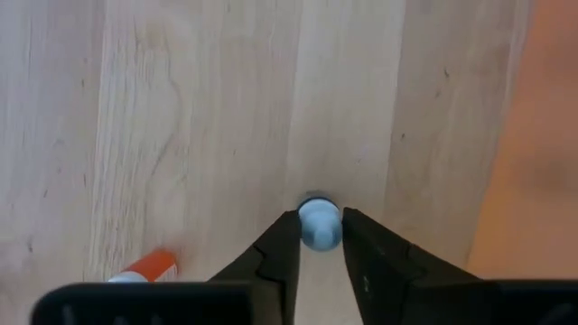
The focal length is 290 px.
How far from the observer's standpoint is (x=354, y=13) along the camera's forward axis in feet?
0.423

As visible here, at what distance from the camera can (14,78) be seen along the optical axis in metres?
0.140

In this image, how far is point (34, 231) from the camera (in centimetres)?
14.5

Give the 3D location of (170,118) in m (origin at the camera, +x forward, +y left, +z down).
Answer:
(0.137, 0.057, -0.022)

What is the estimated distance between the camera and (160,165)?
0.139 m

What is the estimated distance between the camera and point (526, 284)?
3.5cm

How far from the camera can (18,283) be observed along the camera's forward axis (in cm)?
14.7

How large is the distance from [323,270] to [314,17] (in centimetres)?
11.5

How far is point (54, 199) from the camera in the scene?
14.3cm

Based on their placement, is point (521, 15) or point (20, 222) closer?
point (521, 15)

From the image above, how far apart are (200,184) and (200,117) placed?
31mm

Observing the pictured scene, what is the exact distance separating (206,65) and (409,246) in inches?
4.47

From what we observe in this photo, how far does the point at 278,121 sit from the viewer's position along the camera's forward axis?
0.438ft

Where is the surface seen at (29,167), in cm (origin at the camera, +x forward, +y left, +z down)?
(14.2, 12.9, 0.1)

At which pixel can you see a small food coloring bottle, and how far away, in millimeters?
[318,224], 102 millimeters

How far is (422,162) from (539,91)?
58 millimetres
